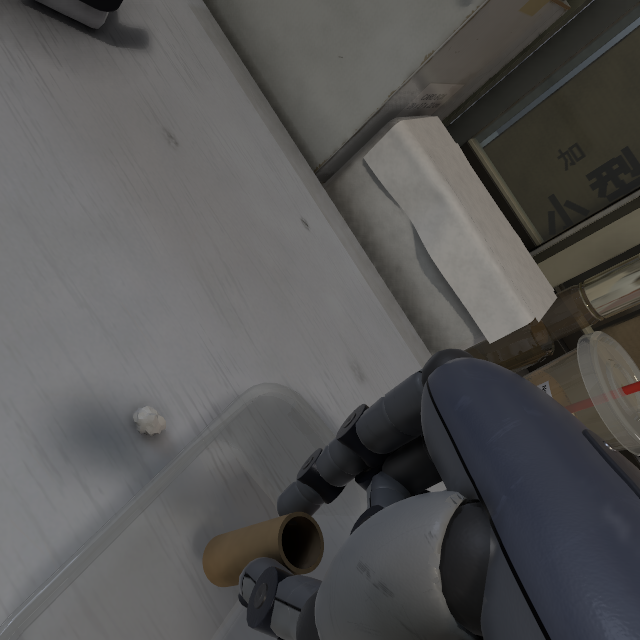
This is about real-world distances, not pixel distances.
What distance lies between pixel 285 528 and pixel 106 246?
18.3cm

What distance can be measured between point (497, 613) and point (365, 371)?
0.977 ft

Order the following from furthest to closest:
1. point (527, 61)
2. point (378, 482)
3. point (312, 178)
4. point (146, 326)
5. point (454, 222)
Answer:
point (527, 61) → point (312, 178) → point (454, 222) → point (146, 326) → point (378, 482)

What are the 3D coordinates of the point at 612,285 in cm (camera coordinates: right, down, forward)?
(26.3, -3.1, 46.0)

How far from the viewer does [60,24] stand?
0.334m

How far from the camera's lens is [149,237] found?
0.305 m

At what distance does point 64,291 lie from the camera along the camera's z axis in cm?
25.7

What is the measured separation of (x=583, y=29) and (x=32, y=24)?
18.59 inches

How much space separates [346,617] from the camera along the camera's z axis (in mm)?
101

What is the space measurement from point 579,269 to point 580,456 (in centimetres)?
50.2

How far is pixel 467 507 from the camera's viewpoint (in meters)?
0.096

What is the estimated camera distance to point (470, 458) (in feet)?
0.332

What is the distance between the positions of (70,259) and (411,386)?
0.203 m

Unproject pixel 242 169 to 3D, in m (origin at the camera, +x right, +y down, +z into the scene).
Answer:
(-0.058, -0.114, 0.387)

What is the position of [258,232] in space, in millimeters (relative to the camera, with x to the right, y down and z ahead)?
(-44, -63, 367)

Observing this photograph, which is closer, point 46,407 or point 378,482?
point 378,482

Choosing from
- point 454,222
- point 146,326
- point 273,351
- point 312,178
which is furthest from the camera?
point 312,178

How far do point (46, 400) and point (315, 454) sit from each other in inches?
5.07

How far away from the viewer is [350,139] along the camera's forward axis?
0.428m

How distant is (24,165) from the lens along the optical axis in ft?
0.898

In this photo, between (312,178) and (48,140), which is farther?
(312,178)

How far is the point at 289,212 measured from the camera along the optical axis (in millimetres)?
400

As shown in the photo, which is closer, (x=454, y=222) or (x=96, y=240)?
(x=96, y=240)
